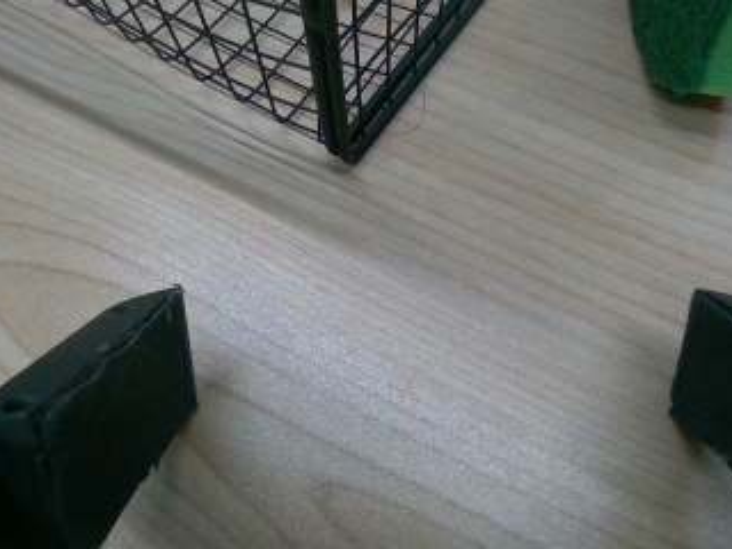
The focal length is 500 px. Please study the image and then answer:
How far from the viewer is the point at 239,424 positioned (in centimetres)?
9.5

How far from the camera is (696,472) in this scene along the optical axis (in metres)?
0.086

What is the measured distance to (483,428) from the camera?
3.62 inches

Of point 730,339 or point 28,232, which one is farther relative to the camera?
point 28,232

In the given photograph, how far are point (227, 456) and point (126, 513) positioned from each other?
1.9cm

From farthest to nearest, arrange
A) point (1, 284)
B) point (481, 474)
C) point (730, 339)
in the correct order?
1. point (1, 284)
2. point (481, 474)
3. point (730, 339)

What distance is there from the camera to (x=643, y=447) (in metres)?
0.089

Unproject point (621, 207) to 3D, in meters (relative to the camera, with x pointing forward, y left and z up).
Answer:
(0.112, -0.059, 0.016)

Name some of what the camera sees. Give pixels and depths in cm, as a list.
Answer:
- sponge [726, 40]: 10.3 cm

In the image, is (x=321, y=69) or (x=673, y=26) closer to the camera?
(x=321, y=69)

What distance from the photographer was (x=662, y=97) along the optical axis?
0.126m

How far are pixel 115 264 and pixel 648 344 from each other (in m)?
0.114

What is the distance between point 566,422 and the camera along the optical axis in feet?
0.300

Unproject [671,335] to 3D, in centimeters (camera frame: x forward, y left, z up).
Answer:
(9.8, -6.2, -1.2)

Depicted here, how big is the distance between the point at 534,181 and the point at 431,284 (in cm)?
3.7

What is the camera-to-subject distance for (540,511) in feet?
0.280

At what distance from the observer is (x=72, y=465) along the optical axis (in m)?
0.058

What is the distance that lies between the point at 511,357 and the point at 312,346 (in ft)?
0.131
